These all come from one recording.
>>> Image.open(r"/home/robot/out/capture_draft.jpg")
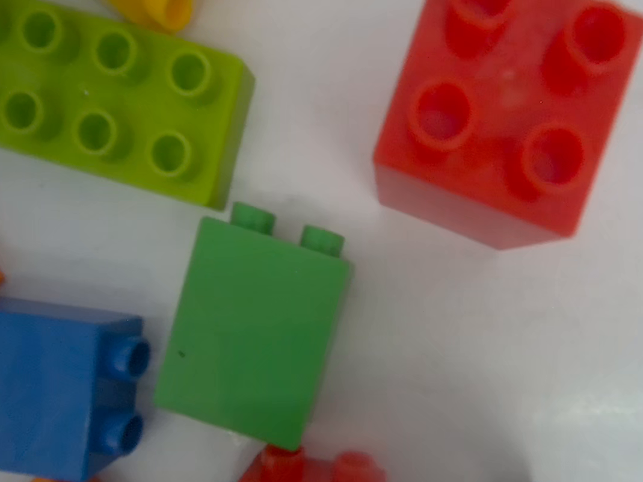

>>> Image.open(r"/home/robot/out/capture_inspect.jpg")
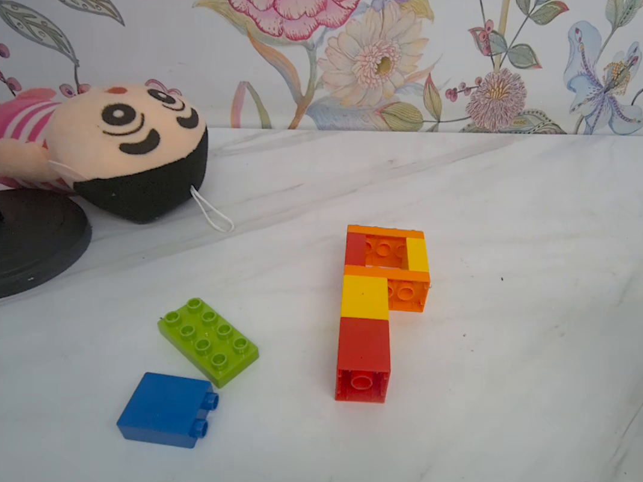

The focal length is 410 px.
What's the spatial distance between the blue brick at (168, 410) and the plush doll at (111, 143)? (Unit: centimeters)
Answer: 18.8
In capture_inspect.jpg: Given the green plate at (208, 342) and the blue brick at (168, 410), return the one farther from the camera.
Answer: green plate
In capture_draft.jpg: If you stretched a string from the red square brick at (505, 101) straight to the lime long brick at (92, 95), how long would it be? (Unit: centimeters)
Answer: 8.6
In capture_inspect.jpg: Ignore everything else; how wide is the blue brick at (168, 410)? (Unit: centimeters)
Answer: 4.2
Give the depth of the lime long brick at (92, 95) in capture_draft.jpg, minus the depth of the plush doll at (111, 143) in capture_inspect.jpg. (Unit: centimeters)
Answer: -20.2
